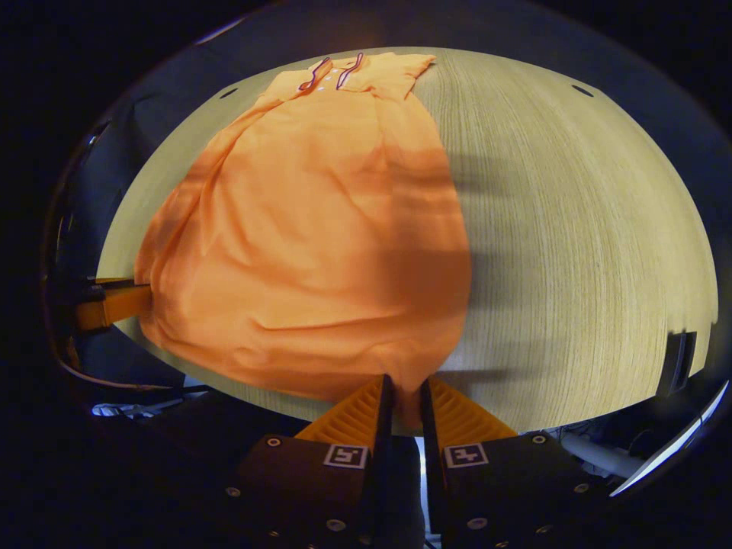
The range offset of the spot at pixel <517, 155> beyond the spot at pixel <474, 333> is 2.9 centimeters.
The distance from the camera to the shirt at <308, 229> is 16.0 centimeters.
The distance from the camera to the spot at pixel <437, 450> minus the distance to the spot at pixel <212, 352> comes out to -9.1 centimeters.
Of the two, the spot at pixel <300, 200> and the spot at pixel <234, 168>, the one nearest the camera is the spot at pixel <300, 200>.
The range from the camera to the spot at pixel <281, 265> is 15.7 centimeters.
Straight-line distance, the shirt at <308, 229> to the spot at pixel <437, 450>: 15.7 centimeters.
